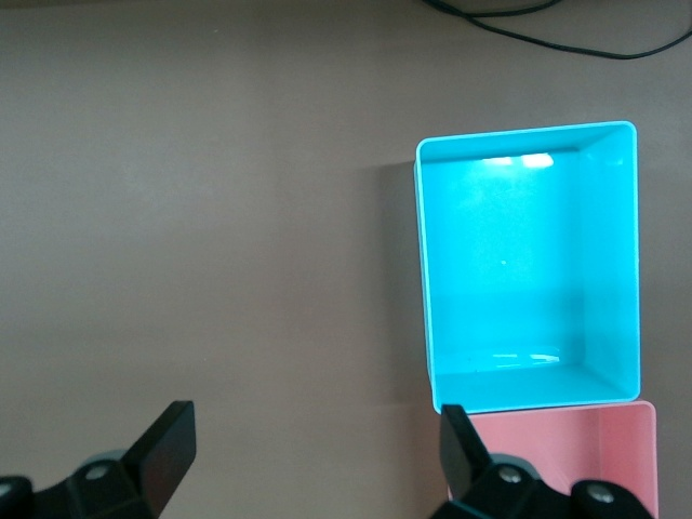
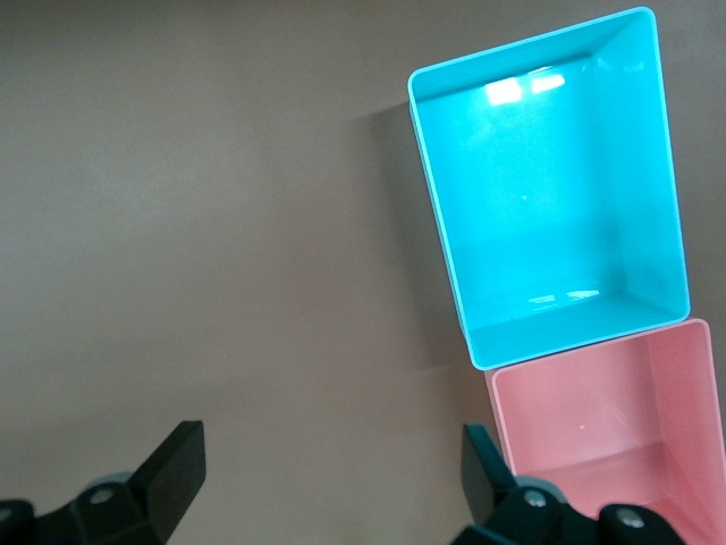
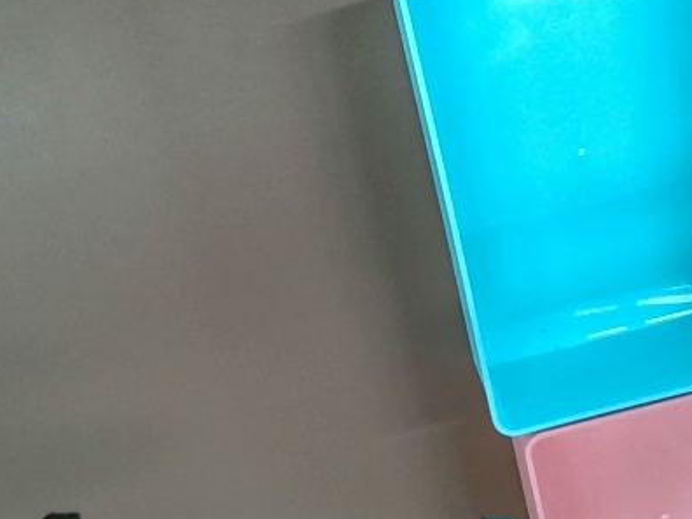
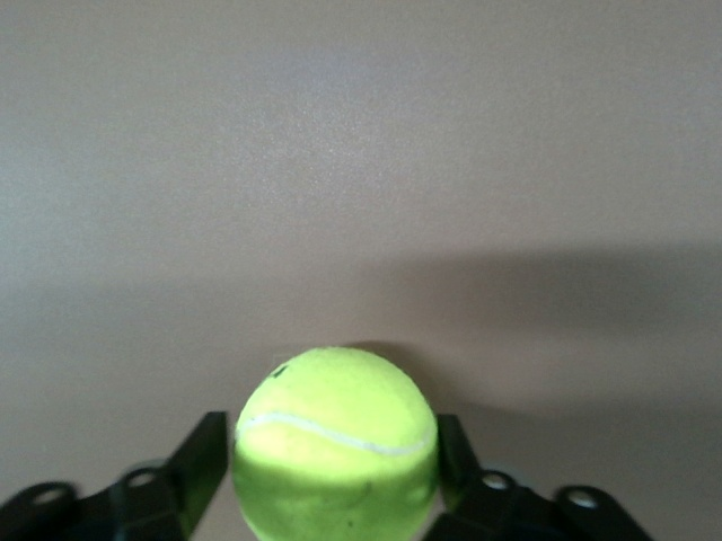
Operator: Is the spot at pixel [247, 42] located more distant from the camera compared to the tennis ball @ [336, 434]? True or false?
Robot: true
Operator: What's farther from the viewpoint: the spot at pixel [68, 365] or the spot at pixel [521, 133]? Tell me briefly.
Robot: The farther one is the spot at pixel [68, 365].
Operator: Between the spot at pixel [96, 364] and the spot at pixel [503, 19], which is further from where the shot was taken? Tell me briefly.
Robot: The more distant is the spot at pixel [96, 364].
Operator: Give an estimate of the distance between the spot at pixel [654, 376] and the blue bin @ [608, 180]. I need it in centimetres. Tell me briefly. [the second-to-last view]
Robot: Best guess: 15.1 cm.
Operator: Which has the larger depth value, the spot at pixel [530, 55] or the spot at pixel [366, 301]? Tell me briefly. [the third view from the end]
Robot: the spot at pixel [366, 301]
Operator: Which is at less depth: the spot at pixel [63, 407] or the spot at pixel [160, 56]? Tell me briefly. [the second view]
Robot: Closer: the spot at pixel [160, 56]
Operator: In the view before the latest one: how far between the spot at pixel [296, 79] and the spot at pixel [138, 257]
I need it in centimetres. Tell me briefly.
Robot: They're about 18.0 cm apart.
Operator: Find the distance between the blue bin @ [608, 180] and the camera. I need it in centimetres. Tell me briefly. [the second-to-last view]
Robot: It's roughly 52.1 cm from the lens.
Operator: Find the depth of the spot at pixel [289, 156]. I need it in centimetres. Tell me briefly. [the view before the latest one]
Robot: The depth is 51.0 cm.
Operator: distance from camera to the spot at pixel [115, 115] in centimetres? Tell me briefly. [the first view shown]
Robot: Depth: 56.5 cm.
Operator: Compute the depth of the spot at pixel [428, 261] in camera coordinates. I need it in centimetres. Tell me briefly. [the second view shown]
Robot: I'd say 55.6 cm.
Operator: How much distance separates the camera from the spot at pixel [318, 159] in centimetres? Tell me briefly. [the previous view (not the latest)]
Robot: 51.1 cm or so.
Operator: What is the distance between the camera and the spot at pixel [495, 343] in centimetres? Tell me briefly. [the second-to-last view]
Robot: I'd estimate 54.2 cm.
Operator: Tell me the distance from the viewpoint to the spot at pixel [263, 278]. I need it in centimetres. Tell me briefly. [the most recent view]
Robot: That's 16.5 cm.
